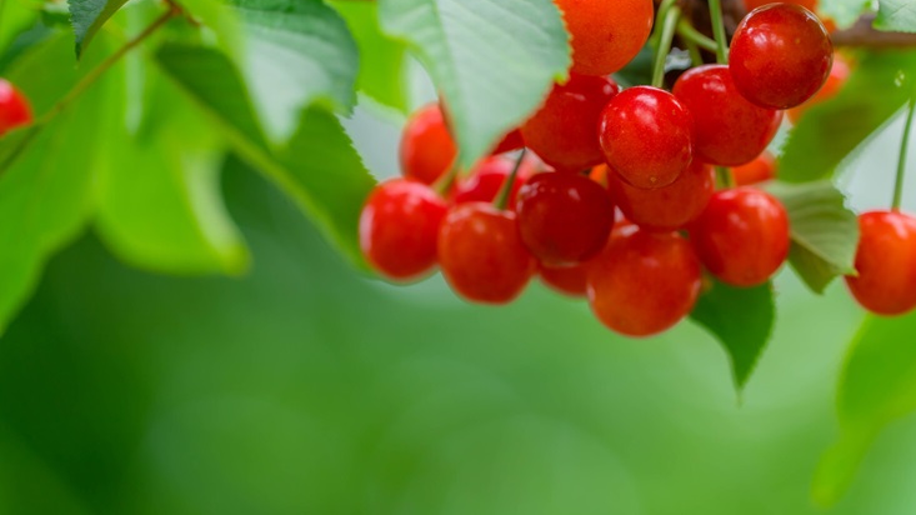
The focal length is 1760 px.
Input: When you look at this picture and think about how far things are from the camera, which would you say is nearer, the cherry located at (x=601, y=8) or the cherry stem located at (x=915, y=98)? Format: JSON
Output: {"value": "cherry"}
